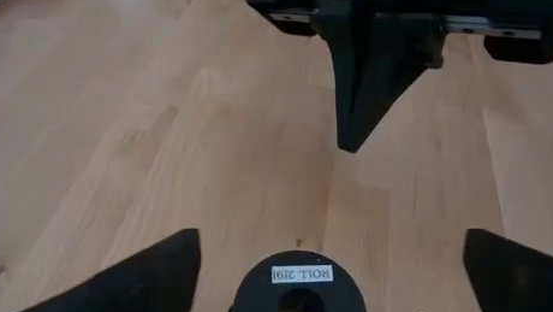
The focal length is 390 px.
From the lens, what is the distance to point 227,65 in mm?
368

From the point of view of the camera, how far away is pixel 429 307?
0.232 metres

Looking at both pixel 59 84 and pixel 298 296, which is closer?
pixel 298 296

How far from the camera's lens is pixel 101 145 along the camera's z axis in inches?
11.61

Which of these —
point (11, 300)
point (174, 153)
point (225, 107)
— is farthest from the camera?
point (225, 107)

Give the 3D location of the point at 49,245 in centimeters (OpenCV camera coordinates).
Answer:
(-13.8, 5.4, 24.1)

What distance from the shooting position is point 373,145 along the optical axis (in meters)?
0.317

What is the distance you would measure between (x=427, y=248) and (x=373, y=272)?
45mm

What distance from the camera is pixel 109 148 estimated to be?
0.294m

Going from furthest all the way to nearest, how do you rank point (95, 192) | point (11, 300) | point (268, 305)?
1. point (95, 192)
2. point (11, 300)
3. point (268, 305)

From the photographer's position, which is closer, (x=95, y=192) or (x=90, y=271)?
(x=90, y=271)

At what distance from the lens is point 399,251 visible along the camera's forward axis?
0.842ft

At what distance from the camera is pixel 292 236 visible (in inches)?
10.15

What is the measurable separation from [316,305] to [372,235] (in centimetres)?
8.1

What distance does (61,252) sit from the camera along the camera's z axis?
9.41 inches

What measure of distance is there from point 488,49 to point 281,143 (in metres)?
0.157

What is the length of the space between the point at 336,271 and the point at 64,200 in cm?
18.4

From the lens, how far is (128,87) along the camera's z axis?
0.338 m

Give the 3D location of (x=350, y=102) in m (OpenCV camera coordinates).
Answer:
(0.044, -0.031, 0.233)

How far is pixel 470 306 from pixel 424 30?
0.557 ft

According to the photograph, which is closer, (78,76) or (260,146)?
(260,146)

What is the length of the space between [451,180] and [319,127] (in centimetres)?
11.4

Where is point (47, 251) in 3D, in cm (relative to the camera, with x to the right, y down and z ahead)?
(-13.8, 5.8, 23.9)
